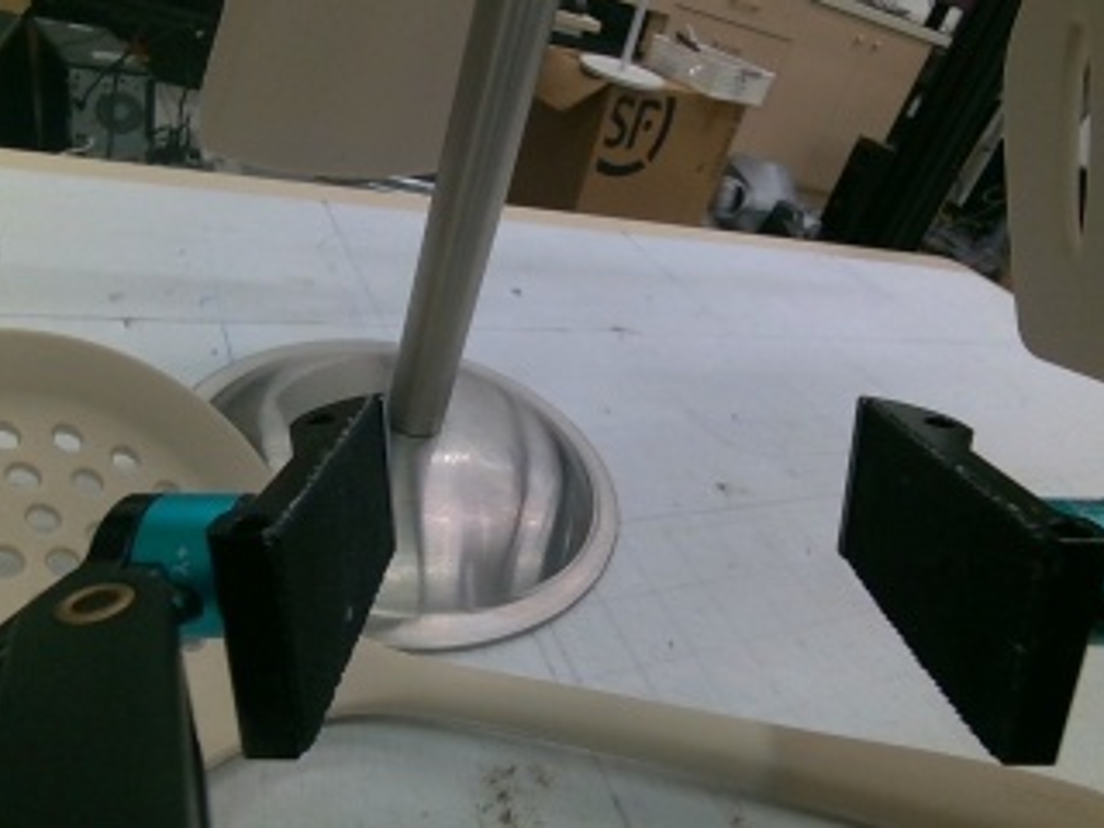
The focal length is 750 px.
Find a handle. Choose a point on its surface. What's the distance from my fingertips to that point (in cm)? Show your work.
Where the fingertips would meet: pixel (612, 463), depth ≈ 11.4 cm
Handle: pixel (871, 784), depth ≈ 18.0 cm
Forward = object depth - fingertip depth = 18.0 - 11.4 = 6.6 cm
Right of the fingertips ≈ 6.8 cm
Down from the fingertips ≈ 8.2 cm
Distance = √(forward² + right² + down²) = √(6.6² + 6.8² + 8.2²) = 12.5 cm
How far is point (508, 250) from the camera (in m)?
0.426
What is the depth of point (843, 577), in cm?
26.9
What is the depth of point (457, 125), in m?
0.187
